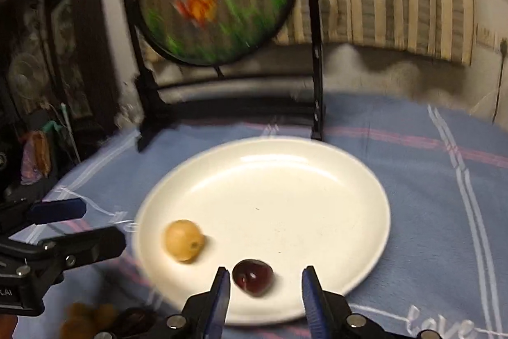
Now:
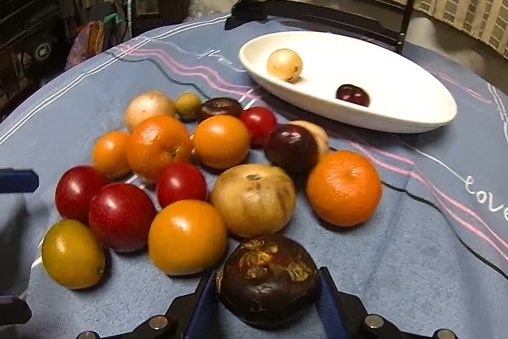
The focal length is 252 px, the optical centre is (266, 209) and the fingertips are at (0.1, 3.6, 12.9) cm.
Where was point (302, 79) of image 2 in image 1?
[208, 241]
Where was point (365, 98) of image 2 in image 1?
[267, 278]
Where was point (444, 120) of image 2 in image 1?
[375, 257]
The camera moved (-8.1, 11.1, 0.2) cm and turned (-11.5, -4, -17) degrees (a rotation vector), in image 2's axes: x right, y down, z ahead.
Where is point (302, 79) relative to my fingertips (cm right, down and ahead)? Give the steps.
Match in image 1: (208, 241)
Lens distortion: too large to triangulate
Estimated depth ≈ 25.2 cm
Right of the camera ≈ 4.0 cm
Down from the camera ≈ -14.5 cm
Offset = (right, down, depth) - fingertips = (4.0, -14.5, 25.2) - (0.1, 3.6, 12.9) = (3.9, -18.1, 12.3) cm
Between the fingers? no
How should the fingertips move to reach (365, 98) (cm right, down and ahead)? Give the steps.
Match in image 1: (267, 278)
Lens distortion: too large to triangulate
Estimated depth ≈ 19.0 cm
Right of the camera ≈ 8.5 cm
Down from the camera ≈ -9.6 cm
Offset = (right, down, depth) - fingertips = (8.5, -9.6, 19.0) - (0.1, 3.6, 12.9) = (8.4, -13.2, 6.1) cm
Between the fingers? no
